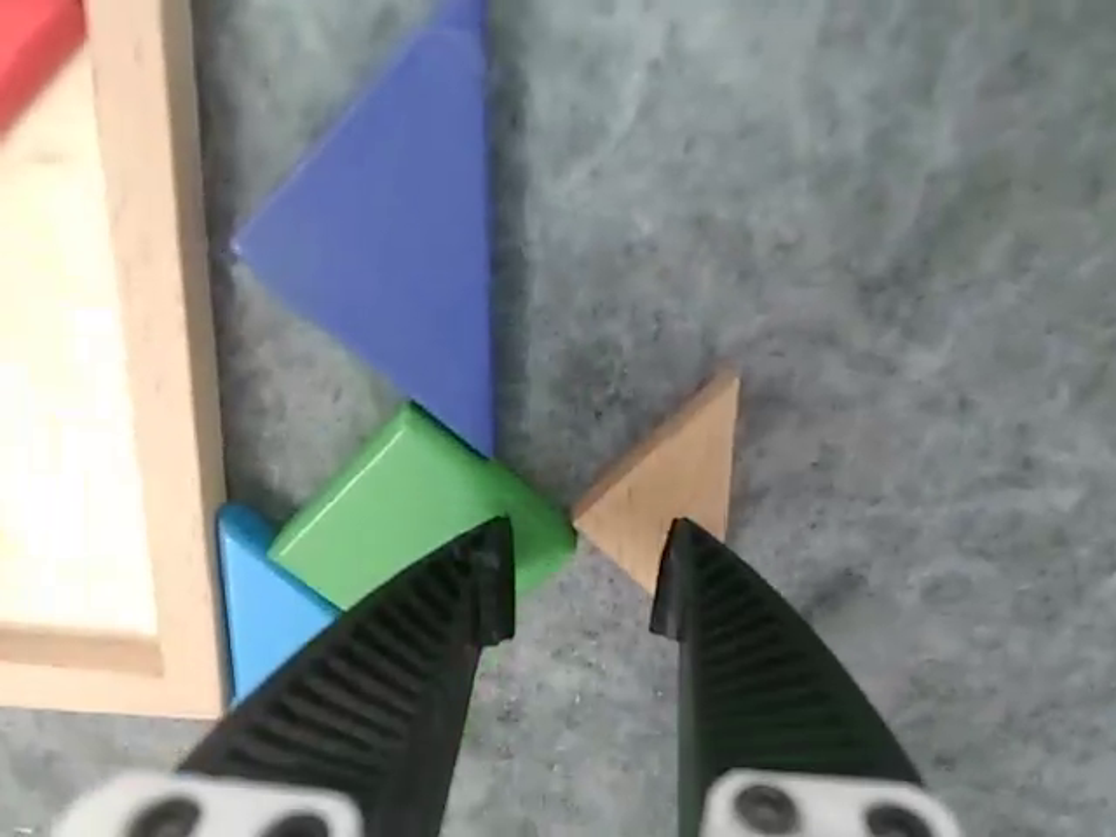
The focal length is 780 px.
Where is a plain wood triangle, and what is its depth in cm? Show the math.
Position in the image: (666, 490)
Opposite edges: (646, 438), (727, 532)
Size in the image = sqrt((727 - 646)**2 + (532 - 438)**2) = 124 px
True size ~ 2.0 cm
Depth = focal length * true size / size in the image = 780 * 2.0 / 124 = 12.6 cm
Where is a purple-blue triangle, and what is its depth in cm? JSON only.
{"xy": [398, 236], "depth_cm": 10.7}
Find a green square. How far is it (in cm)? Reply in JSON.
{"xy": [412, 501], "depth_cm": 12.1}
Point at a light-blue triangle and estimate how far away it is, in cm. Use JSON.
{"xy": [262, 593], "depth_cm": 12.8}
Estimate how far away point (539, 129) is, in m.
0.110
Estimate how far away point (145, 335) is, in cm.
11.2
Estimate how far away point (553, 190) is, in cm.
11.3
